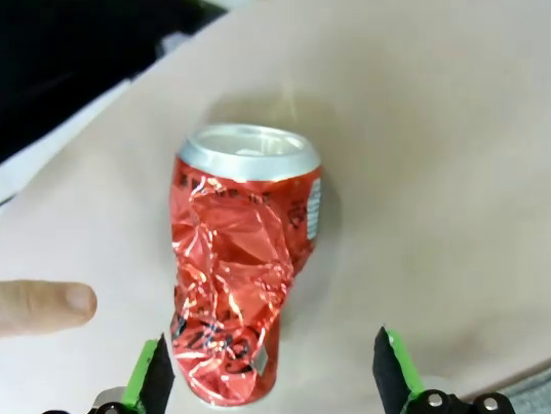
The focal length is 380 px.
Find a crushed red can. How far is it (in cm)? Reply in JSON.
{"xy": [247, 181], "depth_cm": 11.5}
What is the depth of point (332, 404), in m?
0.233
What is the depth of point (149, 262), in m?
0.198
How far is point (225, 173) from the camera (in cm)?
11.5
